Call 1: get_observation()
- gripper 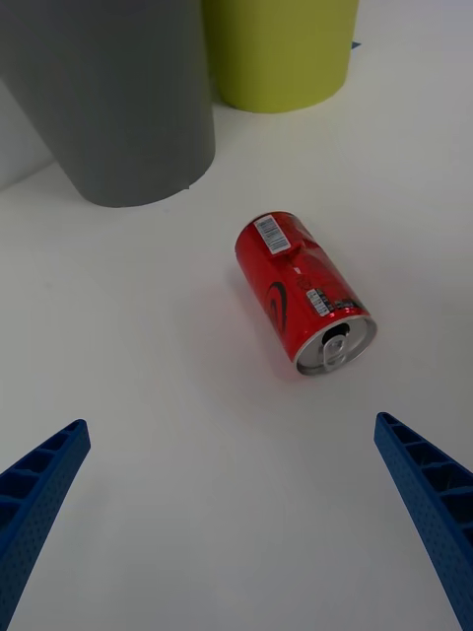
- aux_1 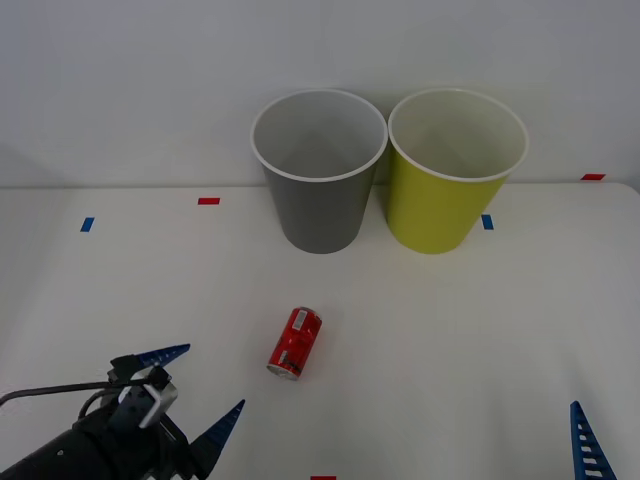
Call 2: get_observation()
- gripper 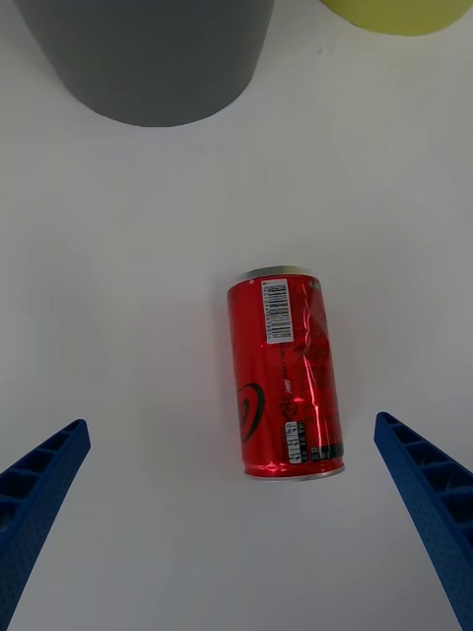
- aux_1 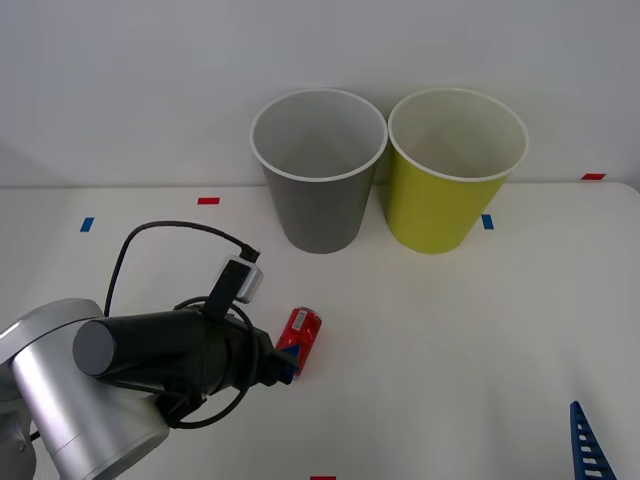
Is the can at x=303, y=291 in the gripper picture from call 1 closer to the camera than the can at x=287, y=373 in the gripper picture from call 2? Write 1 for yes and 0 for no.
0
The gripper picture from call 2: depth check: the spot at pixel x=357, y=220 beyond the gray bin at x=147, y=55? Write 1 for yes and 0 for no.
1
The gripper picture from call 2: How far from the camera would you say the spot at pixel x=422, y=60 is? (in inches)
about 12 inches
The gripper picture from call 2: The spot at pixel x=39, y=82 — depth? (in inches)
about 11 inches
